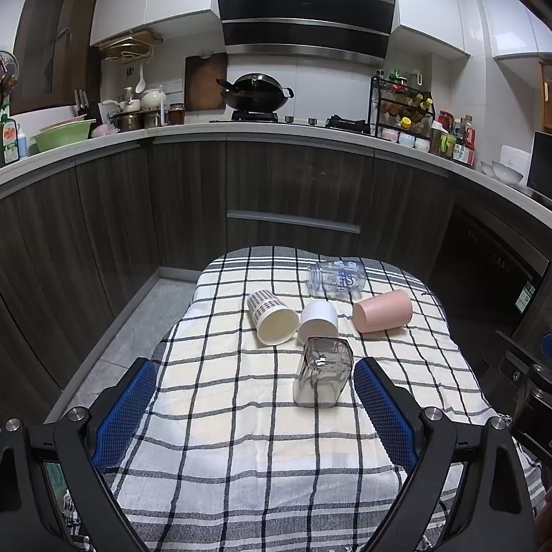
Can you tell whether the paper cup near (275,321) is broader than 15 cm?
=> No.
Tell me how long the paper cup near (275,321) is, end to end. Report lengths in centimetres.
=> 9.5 cm.
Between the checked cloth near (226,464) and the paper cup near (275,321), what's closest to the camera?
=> The checked cloth.
